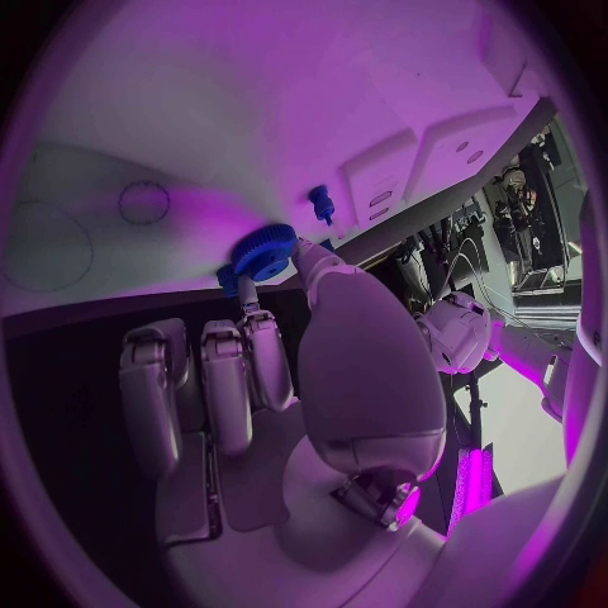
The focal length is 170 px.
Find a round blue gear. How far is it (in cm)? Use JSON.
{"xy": [262, 253], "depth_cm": 13.3}
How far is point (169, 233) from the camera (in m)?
0.07
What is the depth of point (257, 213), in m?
0.10
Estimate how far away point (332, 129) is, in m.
0.06
